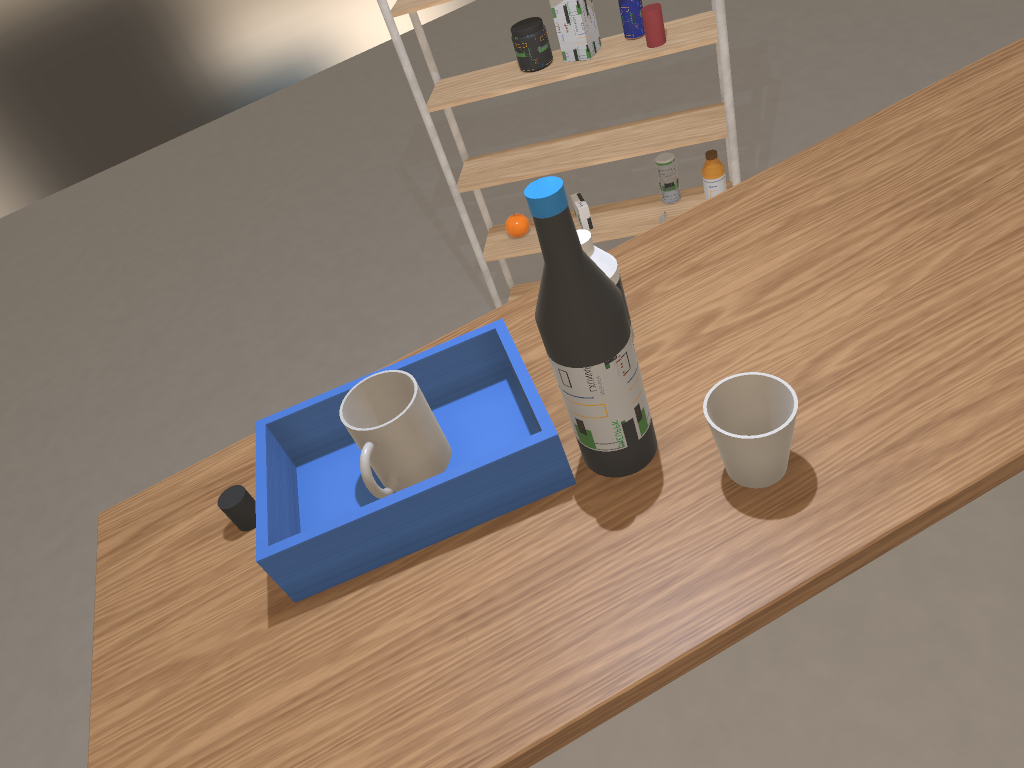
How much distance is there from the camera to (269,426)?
82.2 centimetres

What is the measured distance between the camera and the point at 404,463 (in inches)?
29.65

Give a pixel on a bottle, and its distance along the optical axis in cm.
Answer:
[589,343], 60.5 cm

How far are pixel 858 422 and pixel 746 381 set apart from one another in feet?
0.398

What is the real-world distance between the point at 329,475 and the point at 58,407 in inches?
93.57

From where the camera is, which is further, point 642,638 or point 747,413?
point 747,413

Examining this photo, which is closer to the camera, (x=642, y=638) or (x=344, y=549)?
(x=642, y=638)

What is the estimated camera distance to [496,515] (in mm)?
728

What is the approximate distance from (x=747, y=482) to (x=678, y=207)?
151.8 centimetres

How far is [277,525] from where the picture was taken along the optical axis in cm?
73.1

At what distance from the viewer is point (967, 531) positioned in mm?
1415

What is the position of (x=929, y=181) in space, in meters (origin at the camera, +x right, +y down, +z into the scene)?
(0.512, -0.248, 0.907)

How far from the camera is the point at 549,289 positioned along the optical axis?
59.5 cm

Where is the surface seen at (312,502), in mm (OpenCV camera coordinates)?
(-220, 130, 815)

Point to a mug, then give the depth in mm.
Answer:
(398,440), 733 mm

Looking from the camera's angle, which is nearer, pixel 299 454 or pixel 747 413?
pixel 747 413

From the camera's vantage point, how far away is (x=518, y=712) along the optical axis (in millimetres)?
585

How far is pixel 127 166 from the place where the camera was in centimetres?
451.1

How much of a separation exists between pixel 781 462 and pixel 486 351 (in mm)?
344
